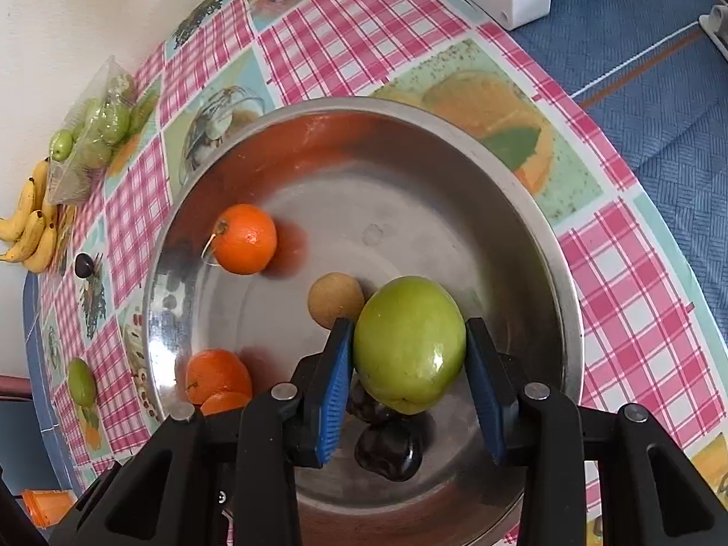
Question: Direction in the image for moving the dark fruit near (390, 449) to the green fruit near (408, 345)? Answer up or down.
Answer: Up

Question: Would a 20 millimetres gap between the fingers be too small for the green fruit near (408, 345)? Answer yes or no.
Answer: Yes

